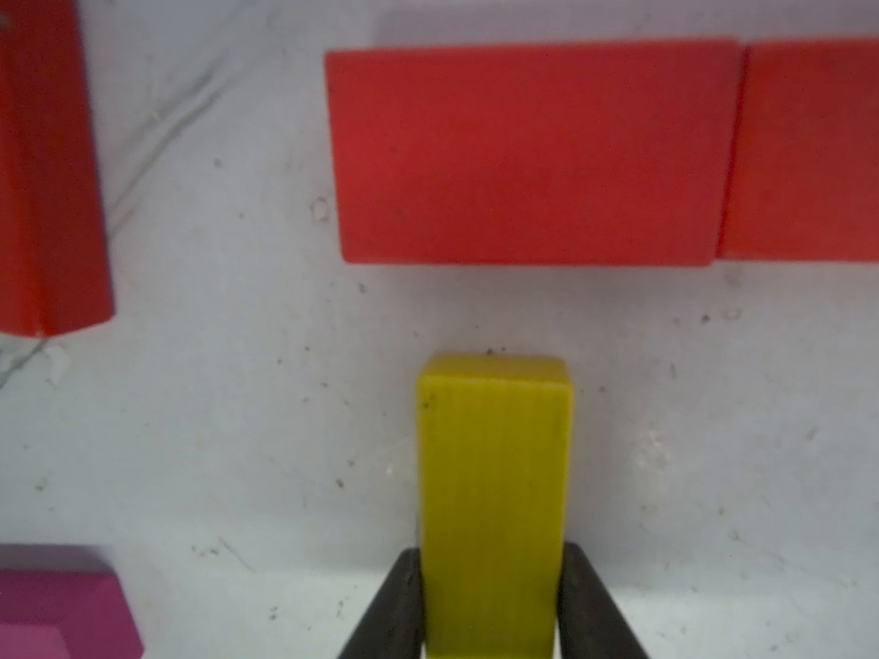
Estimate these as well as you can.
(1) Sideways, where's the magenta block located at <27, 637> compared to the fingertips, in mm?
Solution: 115 millimeters left
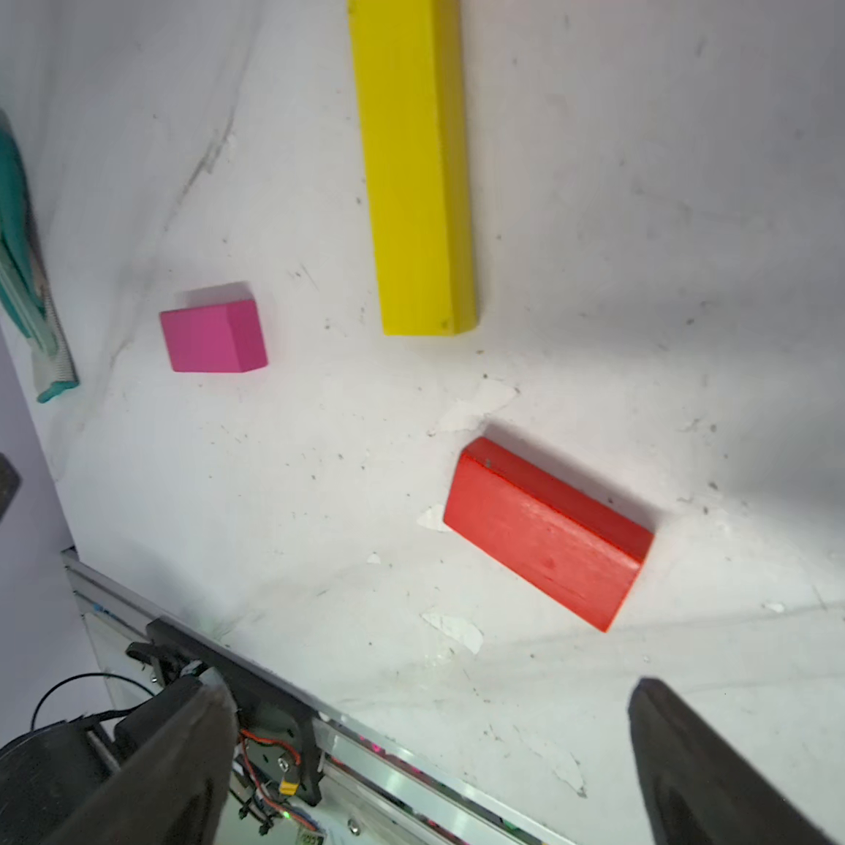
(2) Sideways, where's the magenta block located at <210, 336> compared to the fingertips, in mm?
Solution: 99 millimeters left
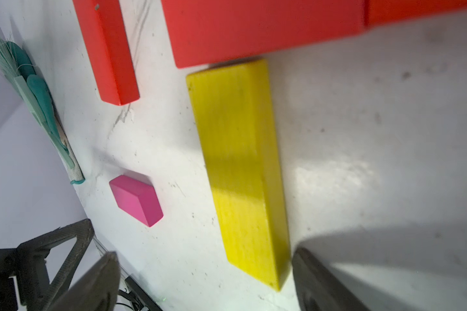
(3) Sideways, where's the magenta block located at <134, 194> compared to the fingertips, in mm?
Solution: 57 millimeters left
